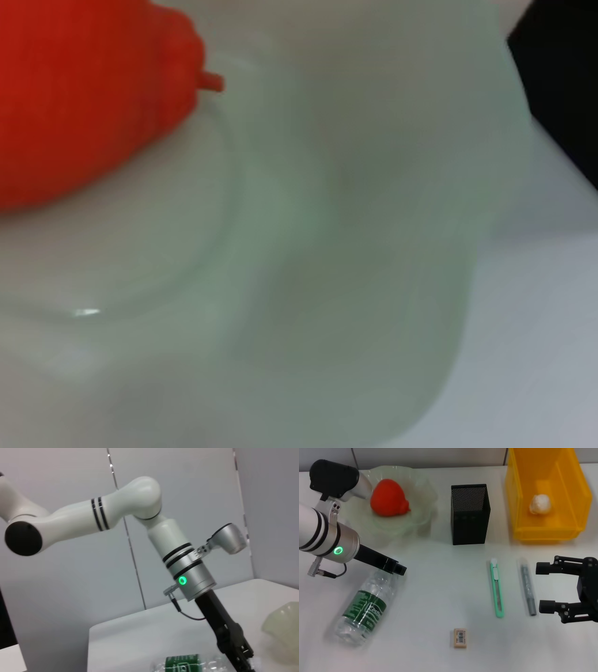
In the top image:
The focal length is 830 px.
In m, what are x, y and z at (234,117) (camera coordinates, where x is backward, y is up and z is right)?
(-0.258, 0.033, -0.020)

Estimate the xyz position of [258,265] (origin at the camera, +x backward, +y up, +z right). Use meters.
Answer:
(-0.237, -0.012, -0.012)

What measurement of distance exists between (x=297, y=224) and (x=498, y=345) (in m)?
0.069

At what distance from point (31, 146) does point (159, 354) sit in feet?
0.207

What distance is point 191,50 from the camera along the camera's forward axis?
231 millimetres

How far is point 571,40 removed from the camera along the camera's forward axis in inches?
9.84

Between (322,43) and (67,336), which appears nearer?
(67,336)

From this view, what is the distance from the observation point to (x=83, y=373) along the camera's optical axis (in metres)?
0.213

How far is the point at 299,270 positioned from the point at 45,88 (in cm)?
8.6

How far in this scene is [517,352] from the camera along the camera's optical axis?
244mm

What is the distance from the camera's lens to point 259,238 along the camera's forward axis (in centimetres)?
24.1

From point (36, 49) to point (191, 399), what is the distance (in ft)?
0.304

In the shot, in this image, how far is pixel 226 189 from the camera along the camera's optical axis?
0.809 ft

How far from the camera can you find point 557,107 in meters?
0.267

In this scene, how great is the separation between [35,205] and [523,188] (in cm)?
15.2

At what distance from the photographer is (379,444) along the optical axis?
21.8cm

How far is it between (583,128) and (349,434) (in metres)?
0.124

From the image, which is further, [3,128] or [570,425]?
[570,425]

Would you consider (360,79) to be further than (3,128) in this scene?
Yes

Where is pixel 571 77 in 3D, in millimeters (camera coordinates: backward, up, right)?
(-257, 45, 83)

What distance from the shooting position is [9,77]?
19.1cm
